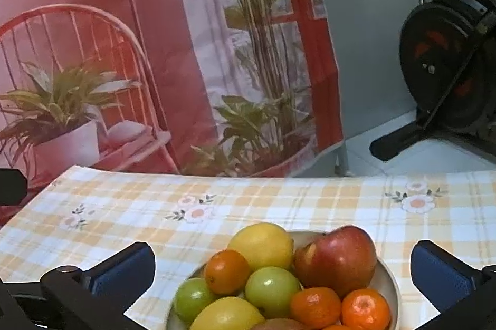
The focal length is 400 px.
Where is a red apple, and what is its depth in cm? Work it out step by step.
Location: (337, 260)
Endpoints: (299, 279), (374, 248)
Size in the image = sqrt((374 - 299)**2 + (279 - 248)**2) = 81 px
Actual size ~ 6.5 cm
Depth = focal length * actual size / size in the image = 400 * 6.5 / 81 = 32.1 cm
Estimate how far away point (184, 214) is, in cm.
48.7
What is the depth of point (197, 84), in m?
0.848
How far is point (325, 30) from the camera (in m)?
1.007
